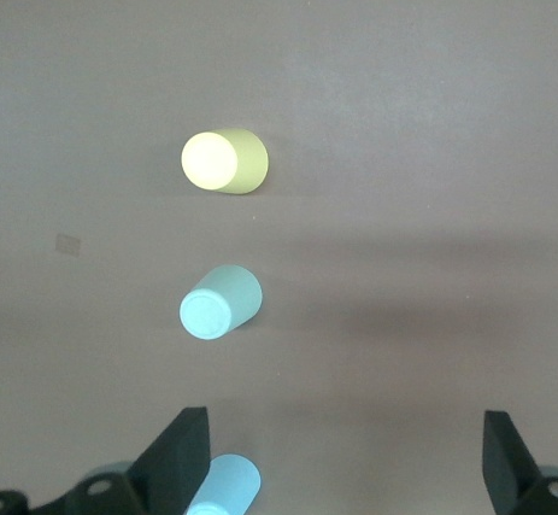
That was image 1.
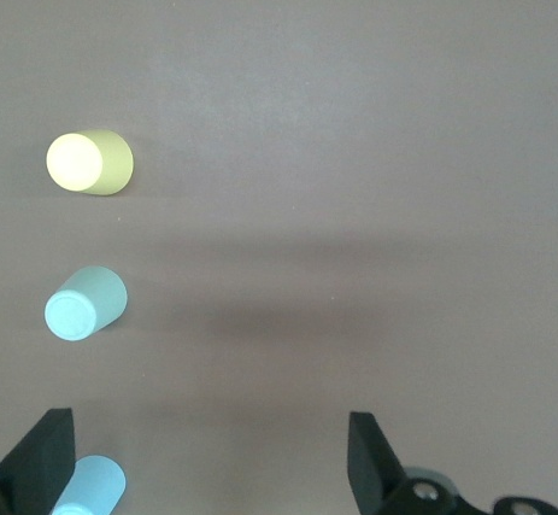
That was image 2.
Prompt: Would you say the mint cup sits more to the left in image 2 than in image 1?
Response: yes

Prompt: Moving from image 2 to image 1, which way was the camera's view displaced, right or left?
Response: left

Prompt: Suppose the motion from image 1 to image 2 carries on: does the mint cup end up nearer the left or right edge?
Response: left

